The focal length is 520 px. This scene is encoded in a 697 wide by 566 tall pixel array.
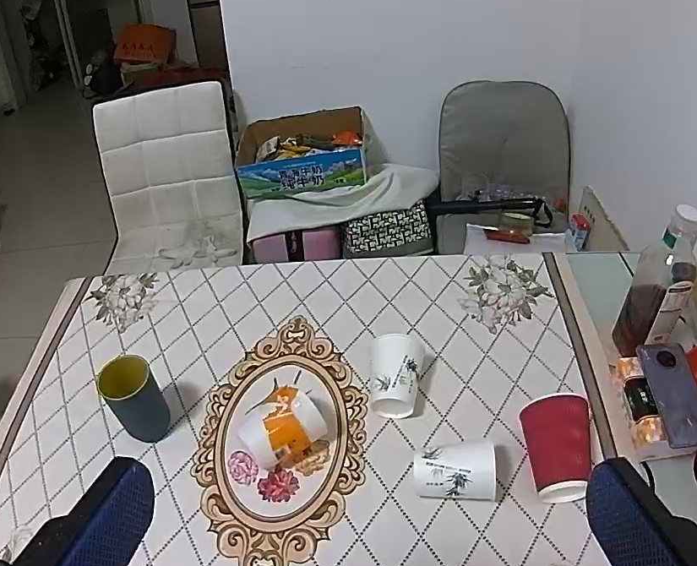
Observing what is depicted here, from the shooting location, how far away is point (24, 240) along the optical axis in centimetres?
232.5

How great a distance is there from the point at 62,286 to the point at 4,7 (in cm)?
358.0

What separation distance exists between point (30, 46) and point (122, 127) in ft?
13.32

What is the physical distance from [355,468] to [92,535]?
1.744 feet

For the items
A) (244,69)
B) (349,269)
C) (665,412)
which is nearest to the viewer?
(665,412)

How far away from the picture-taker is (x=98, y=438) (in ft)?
2.04

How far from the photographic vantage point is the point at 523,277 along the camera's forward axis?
0.82 meters

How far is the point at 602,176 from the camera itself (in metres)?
1.22

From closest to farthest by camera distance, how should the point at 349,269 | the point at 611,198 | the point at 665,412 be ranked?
the point at 665,412 < the point at 349,269 < the point at 611,198

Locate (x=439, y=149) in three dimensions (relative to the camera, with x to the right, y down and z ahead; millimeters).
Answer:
(260, -386, 1456)

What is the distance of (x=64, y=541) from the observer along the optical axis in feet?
0.25

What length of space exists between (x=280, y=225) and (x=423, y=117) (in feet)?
1.71

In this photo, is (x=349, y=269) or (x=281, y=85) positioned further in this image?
(x=281, y=85)

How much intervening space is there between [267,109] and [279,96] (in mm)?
55

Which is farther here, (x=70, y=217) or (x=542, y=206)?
(x=70, y=217)

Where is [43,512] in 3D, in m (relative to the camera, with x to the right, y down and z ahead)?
(-0.395, 0.285, 0.535)

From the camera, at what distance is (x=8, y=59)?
145.98 inches

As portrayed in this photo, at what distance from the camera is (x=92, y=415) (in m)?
0.65

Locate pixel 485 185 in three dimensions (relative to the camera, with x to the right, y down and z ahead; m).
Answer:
(0.394, -0.286, 1.457)

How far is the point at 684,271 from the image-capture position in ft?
1.87

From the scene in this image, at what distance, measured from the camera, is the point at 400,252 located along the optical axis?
1384 mm

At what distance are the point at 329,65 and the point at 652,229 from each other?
0.94 meters

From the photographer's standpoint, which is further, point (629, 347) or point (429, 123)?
point (429, 123)
